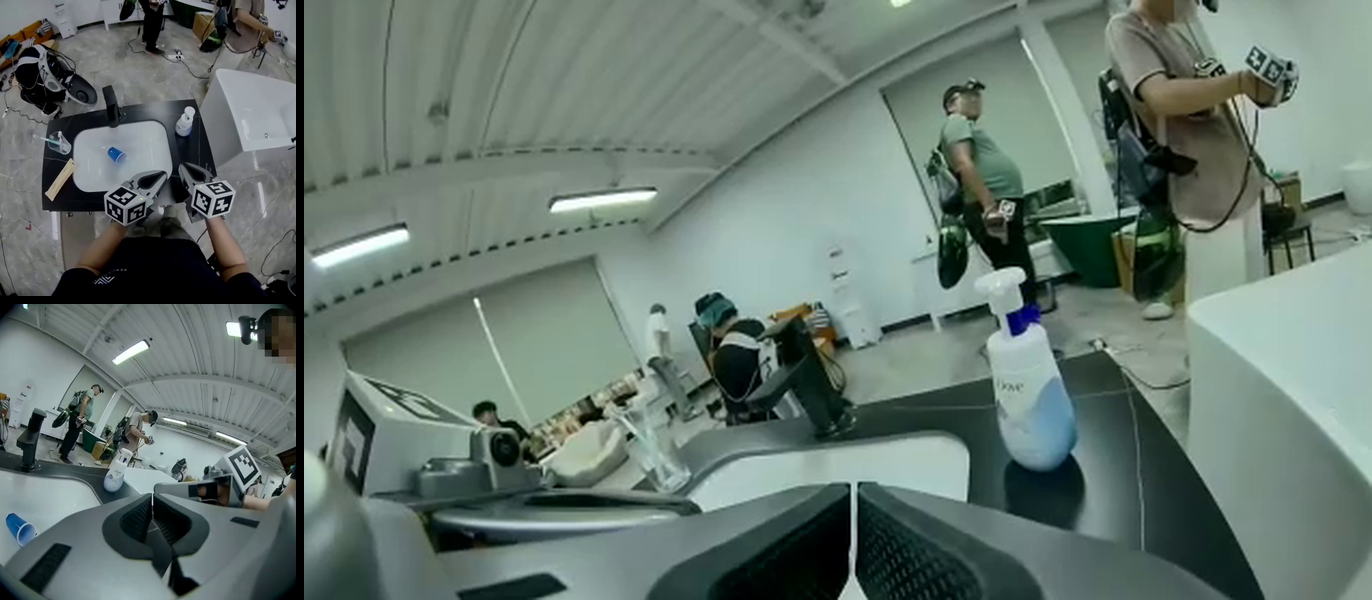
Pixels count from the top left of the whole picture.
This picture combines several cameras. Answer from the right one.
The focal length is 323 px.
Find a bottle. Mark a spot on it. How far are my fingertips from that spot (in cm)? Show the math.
Where the fingertips would meet: pixel (833, 480), depth ≈ 10.7 cm
Bottle: pixel (1031, 379), depth ≈ 22.0 cm
Ahead = object depth - fingertip depth = 22.0 - 10.7 = 11.3 cm
Right of the fingertips ≈ 13.7 cm
Down from the fingertips ≈ -1.5 cm
Total distance = √(ahead² + right² + down²) = √(11.3² + 13.7² + (-1.5)²) = 17.8 cm
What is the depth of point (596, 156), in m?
2.289
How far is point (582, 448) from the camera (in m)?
2.873
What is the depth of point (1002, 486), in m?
0.252
